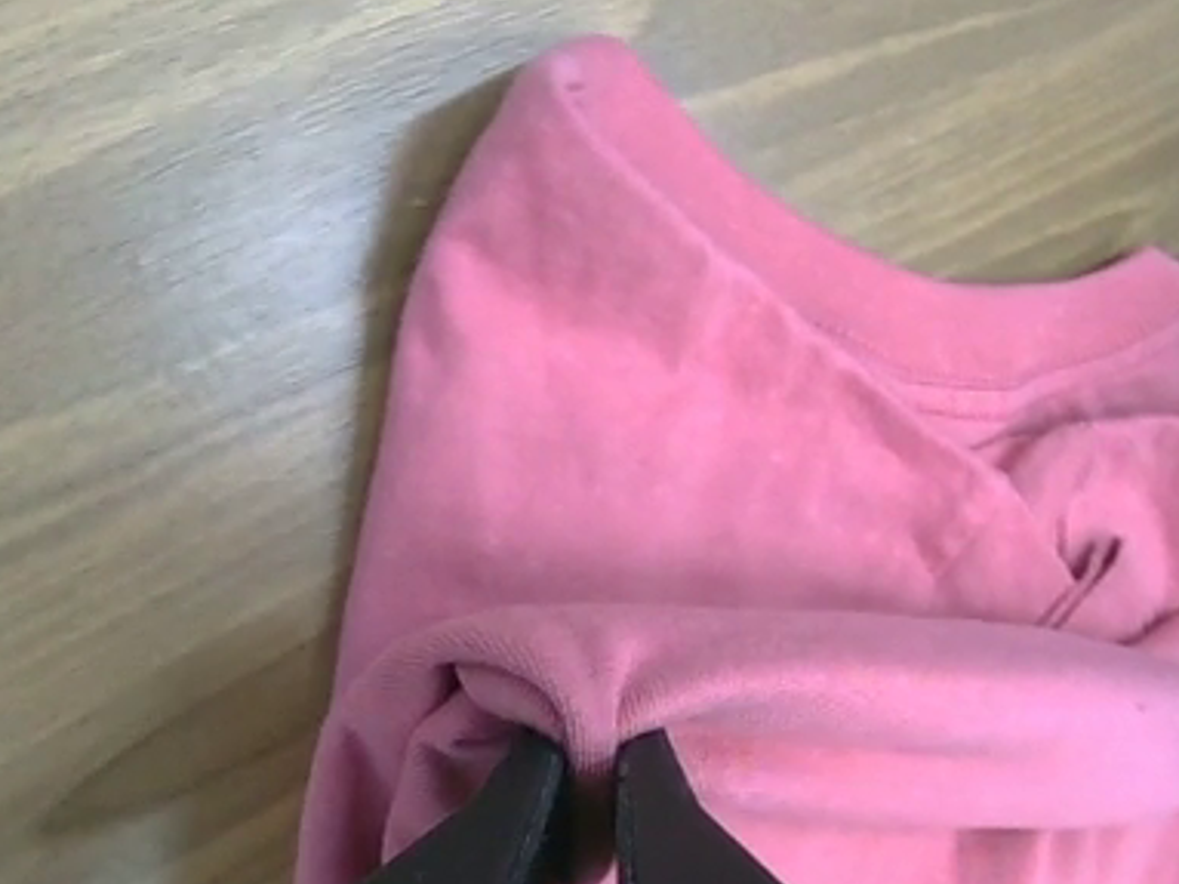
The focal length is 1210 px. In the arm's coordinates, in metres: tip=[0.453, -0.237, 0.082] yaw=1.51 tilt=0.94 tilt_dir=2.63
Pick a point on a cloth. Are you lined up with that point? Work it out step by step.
Cloth: pixel (915, 543)
Where the gripper would land if it went straight down: (417, 673)
Gap right in the picture ~ 0.102 m
Gap up in the picture ~ 0.020 m
Picture right, in the arm's axes = (cos(yaw), sin(yaw)) = (cos(1.51), sin(1.51)) = (0.061, 0.998)
Picture up, in the arm's axes = (-sin(yaw), cos(yaw)) = (-0.998, 0.061)
Move = gap right * picture right + gap up * picture up = 0.102 * (0.061, 0.998) + 0.020 * (-0.998, 0.061) = (-0.014, 0.103) m
New position = tip + move = (0.453, -0.237) + (-0.014, 0.103) = (0.439, -0.134) m
Distance to move = sqrt((-0.014)**2 + 0.103**2) = 0.104 m
Lined up (within 0.02 m)? 0.104 >= 0.02, so no
